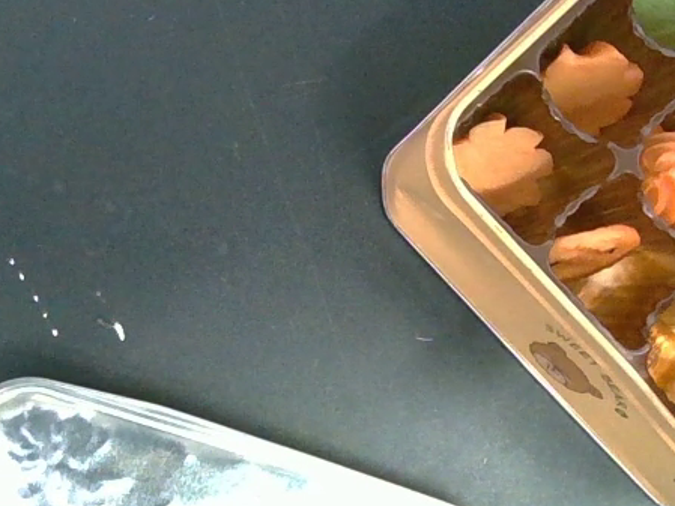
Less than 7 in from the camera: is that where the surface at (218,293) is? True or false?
False.
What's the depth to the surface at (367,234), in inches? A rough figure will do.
The surface at (367,234) sits about 9 in away.
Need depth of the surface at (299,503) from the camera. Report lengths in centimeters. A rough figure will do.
It's about 22 cm away.
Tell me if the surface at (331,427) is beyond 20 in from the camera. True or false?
False.
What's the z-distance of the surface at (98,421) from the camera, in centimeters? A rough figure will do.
The camera is 20 cm from the surface at (98,421).
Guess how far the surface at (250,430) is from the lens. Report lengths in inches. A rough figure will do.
Maybe 9 in.
